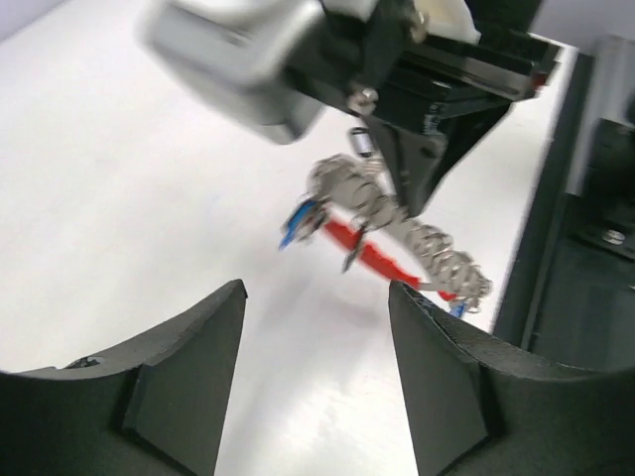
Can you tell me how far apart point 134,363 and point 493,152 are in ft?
1.570

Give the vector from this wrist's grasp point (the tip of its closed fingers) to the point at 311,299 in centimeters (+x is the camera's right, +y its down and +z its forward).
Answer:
(0.3, 2.9, 20.6)

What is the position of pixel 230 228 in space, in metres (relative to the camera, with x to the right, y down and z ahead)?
(-0.079, -0.020, 0.392)

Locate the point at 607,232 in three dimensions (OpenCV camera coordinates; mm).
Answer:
(309, -18, 392)

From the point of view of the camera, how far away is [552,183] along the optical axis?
1.433 feet

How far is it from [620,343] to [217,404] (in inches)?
15.10

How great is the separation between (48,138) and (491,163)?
0.518 m

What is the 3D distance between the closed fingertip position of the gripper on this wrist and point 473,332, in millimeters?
69

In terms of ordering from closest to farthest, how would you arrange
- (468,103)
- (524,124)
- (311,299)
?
1. (468,103)
2. (311,299)
3. (524,124)

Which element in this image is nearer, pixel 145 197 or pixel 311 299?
pixel 311 299

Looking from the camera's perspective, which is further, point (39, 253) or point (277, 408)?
point (39, 253)

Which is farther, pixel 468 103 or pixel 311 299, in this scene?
pixel 311 299

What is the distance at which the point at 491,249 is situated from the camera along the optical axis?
15.35 inches

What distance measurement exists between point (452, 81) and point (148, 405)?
112 mm

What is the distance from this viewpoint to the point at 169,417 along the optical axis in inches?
3.02

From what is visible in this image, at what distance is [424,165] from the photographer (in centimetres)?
17.2

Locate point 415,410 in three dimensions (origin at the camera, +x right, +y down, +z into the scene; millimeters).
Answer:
(29, 44, 107)

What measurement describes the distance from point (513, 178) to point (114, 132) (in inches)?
18.38

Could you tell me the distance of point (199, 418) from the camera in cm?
9.5

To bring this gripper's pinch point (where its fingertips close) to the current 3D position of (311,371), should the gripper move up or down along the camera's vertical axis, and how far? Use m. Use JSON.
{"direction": "down", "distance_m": 0.085}

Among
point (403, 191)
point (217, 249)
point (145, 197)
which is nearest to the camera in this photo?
point (403, 191)

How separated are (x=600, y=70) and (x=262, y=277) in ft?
1.828

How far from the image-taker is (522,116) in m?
0.488

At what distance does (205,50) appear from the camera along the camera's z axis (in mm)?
71

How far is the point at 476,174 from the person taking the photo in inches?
17.28

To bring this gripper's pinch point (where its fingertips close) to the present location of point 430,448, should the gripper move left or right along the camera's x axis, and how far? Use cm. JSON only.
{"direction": "right", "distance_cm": 3.1}

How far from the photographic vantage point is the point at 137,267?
1.230ft
